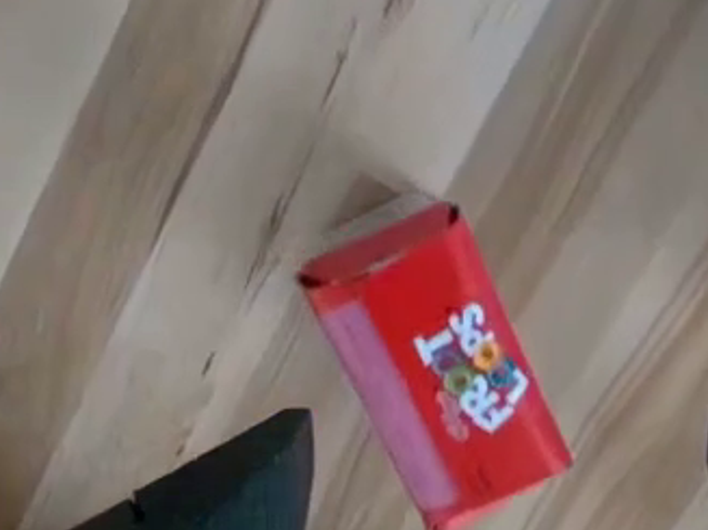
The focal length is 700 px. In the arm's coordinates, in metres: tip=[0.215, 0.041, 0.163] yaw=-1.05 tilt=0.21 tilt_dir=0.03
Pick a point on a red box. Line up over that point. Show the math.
Red box: pixel (399, 288)
Where the gripper would land: (476, 357)
Offset right in the picture ≈ -0.017 m
Offset up in the picture ≈ 0.016 m
Picture right, in the arm's axes = (cos(yaw), sin(yaw)) = (cos(-1.05), sin(-1.05)) = (0.498, -0.867)
Picture up, in the arm's axes = (-sin(yaw), cos(yaw)) = (0.867, 0.498)
Move = offset right × picture right + offset up × picture up = -0.017 × (0.498, -0.867) + 0.016 × (0.867, 0.498) = (0.005, 0.023) m
New position = tip + move = (0.215, 0.041) + (0.005, 0.023) = (0.220, 0.064) m
Distance to move = √(0.005² + 0.023²) = 0.024 m
Lined up before moving (within 0.02 m)? 0.024 ≥ 0.02, so no
